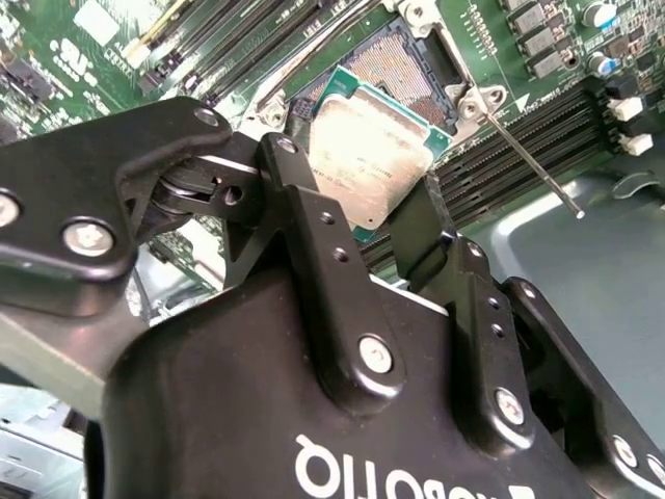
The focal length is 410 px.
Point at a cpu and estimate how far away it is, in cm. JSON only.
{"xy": [364, 157], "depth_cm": 14.7}
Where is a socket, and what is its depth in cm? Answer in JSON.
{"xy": [406, 74], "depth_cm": 17.4}
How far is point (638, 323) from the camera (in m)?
0.152
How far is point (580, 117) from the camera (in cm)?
18.8
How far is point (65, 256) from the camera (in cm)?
5.8
